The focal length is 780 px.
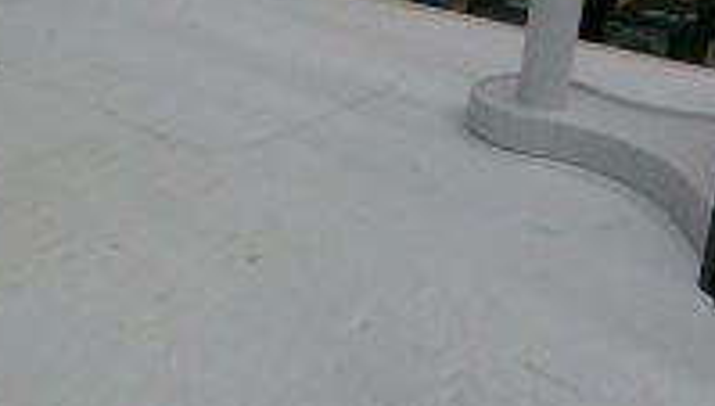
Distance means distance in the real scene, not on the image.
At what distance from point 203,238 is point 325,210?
0.04 meters

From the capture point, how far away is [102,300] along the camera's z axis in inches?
8.62

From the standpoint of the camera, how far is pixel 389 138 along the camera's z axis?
0.33 meters

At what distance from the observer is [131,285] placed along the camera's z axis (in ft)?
0.74

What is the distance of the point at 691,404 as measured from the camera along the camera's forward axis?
205 millimetres

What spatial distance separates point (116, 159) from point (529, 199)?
15.4cm

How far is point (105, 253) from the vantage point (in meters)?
0.24

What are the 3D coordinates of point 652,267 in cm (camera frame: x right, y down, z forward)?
(8.8, 1.9, 25.7)

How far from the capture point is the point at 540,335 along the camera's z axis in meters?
0.22

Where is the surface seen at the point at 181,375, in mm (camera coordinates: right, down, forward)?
(-44, 43, 196)

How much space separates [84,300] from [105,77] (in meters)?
0.18

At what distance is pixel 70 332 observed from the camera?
0.21m

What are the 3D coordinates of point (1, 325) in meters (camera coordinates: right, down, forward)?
(-0.097, 0.034, 0.206)

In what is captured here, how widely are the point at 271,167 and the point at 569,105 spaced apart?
12.6 centimetres

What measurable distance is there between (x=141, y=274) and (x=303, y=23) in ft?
0.88

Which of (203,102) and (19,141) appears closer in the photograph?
(19,141)

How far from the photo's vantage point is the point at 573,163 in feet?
1.04

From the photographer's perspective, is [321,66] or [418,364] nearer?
[418,364]

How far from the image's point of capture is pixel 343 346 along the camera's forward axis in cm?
21.2

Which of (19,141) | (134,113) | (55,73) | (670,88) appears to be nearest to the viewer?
(19,141)

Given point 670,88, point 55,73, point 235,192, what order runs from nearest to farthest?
point 235,192
point 55,73
point 670,88

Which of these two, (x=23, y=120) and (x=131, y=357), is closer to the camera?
(x=131, y=357)

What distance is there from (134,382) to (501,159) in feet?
0.58
